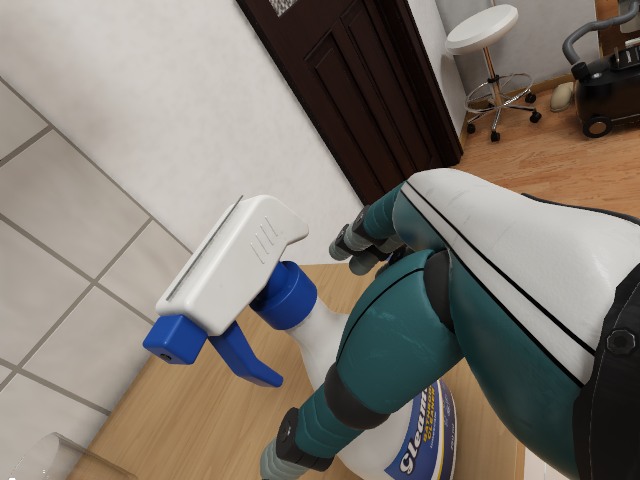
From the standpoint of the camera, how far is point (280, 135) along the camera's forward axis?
0.959 meters

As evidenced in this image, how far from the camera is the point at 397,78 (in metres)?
1.715

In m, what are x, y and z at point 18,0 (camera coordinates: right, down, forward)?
(-0.452, -0.359, 0.542)

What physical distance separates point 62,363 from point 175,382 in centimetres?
17.0

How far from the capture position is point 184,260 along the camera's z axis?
0.710m

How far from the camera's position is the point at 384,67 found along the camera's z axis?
1623mm

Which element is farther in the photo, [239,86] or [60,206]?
[239,86]

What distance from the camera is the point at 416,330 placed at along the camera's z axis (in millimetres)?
86

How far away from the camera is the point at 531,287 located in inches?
2.42

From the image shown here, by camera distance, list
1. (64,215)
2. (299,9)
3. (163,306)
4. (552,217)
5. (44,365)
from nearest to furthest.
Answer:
(552,217)
(163,306)
(44,365)
(64,215)
(299,9)

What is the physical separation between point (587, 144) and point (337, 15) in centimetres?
126.8

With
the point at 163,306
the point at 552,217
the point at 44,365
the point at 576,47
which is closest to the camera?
the point at 552,217

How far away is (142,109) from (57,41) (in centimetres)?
15.1

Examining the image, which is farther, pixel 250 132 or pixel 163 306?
pixel 250 132

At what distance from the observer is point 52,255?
545 mm

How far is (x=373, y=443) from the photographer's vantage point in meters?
0.215

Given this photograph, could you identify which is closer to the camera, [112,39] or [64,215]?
[64,215]

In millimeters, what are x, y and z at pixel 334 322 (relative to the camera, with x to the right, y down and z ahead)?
(8, 47, 207)

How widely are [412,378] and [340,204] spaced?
1.066 m

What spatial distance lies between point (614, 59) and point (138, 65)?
1864mm

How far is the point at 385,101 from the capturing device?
160.7 centimetres

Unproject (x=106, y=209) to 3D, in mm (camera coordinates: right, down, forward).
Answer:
(-359, -51, 607)

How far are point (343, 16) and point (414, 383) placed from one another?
1561 mm
